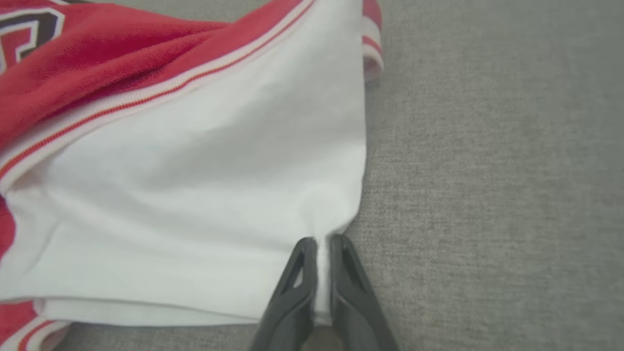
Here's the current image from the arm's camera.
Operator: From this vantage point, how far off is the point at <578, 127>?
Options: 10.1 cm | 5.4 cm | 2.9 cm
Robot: 10.1 cm
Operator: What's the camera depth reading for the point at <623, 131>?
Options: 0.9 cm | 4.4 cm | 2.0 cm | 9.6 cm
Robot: 9.6 cm
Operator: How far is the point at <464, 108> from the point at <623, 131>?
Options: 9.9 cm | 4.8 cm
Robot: 4.8 cm
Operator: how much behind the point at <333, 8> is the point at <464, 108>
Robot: 2.3 cm
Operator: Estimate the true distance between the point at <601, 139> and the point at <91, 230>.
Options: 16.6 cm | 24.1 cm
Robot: 16.6 cm
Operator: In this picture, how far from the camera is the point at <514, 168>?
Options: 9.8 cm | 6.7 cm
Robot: 9.8 cm
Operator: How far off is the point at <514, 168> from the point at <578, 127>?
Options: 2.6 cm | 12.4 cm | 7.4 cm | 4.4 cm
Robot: 2.6 cm
